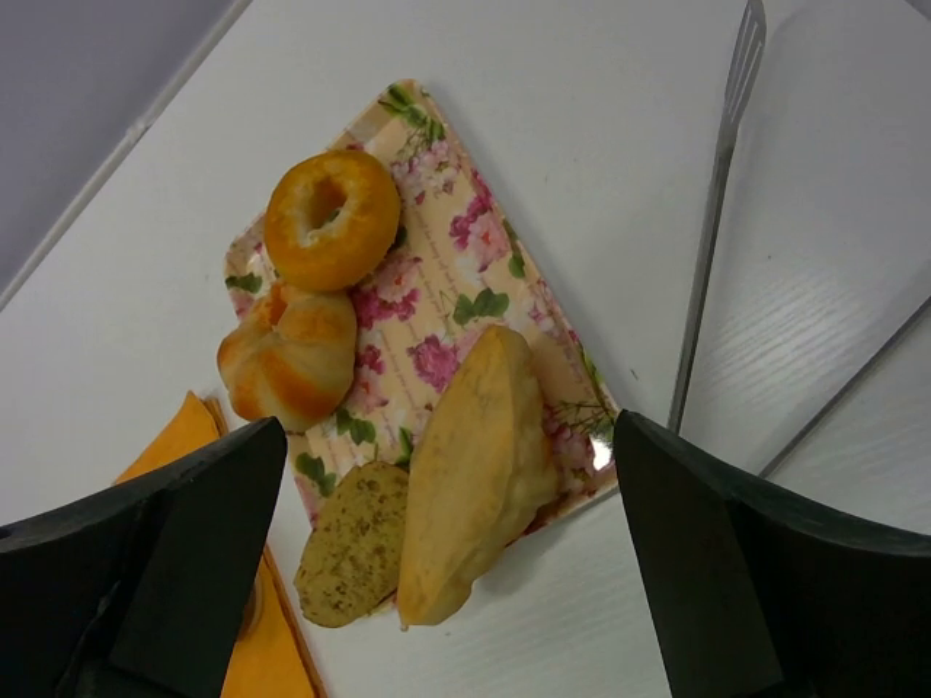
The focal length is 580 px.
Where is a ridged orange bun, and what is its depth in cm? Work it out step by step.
Position in the image: (335, 207)
Edge pixels: (332, 151), (332, 290)
Size in pixels = 290 - 151 = 139 px
Physical size ≈ 9.1 cm
Depth = focal length × physical size / size in pixels = 580 × 9.1 / 139 = 38.0 cm
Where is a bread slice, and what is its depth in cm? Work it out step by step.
Position in the image: (483, 476)
Edge pixels: (473, 580), (499, 327)
Size in pixels = √((499 - 473)² + (580 - 327)²) = 254 px
Physical size ≈ 12.4 cm
Depth = focal length × physical size / size in pixels = 580 × 12.4 / 254 = 28.3 cm
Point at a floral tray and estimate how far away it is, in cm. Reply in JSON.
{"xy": [457, 275], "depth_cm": 35.3}
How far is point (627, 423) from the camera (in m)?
0.139
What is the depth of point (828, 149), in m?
0.264
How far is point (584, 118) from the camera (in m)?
0.327
